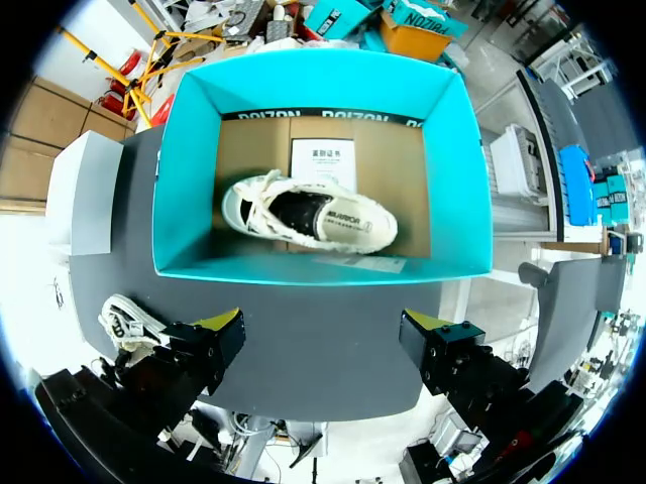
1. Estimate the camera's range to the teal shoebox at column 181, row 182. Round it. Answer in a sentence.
The estimated depth of the teal shoebox at column 181, row 182 from the camera is 0.24 meters.
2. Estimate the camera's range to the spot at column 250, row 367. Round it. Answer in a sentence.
The estimated depth of the spot at column 250, row 367 from the camera is 0.35 meters.
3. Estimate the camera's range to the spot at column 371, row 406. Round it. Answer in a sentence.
The estimated depth of the spot at column 371, row 406 from the camera is 0.35 meters.
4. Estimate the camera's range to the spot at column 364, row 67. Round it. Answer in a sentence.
The estimated depth of the spot at column 364, row 67 from the camera is 0.22 meters.
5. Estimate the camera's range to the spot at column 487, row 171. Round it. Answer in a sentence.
The estimated depth of the spot at column 487, row 171 from the camera is 0.19 meters.
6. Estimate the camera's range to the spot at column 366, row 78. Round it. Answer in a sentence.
The estimated depth of the spot at column 366, row 78 from the camera is 0.24 meters.
